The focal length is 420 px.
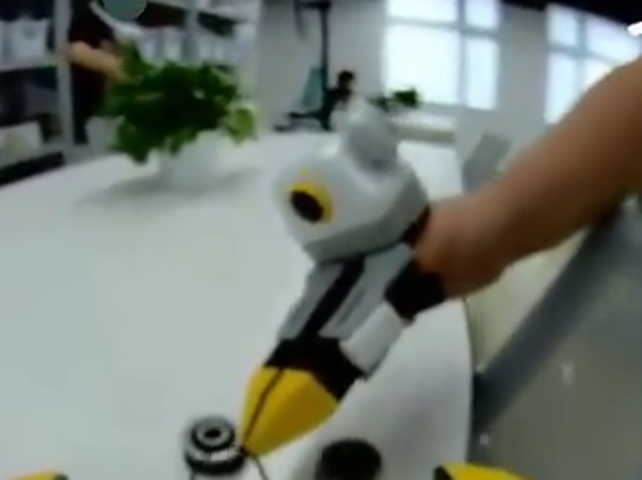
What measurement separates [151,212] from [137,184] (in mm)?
253

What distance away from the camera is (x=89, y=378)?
11.81 inches

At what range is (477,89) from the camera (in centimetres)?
452.8

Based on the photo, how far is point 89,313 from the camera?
0.394 meters

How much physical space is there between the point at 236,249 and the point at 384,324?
15.97 inches

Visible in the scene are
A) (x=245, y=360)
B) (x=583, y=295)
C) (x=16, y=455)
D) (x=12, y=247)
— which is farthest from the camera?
(x=12, y=247)

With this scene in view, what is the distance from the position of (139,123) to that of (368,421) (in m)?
0.748

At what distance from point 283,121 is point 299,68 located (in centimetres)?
323.0

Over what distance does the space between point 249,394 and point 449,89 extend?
5064 mm

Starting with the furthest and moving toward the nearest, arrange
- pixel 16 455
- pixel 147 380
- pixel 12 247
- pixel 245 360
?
1. pixel 12 247
2. pixel 245 360
3. pixel 147 380
4. pixel 16 455

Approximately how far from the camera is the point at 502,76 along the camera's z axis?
4397mm

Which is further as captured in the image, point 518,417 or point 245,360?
point 245,360

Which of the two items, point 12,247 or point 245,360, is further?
point 12,247

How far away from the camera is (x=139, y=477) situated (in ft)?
0.718

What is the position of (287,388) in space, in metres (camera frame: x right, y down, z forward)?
(-0.015, 0.070, 0.190)

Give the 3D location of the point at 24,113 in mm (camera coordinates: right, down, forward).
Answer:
(-1937, -925, 2236)

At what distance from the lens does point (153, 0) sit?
260.4 centimetres

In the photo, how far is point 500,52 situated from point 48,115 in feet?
15.318

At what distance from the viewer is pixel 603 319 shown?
0.255 metres

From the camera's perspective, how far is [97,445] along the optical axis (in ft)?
0.775

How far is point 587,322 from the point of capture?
26.9 centimetres

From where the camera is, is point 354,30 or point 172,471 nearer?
point 172,471

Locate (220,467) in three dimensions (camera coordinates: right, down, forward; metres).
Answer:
(-0.058, 0.140, 0.226)
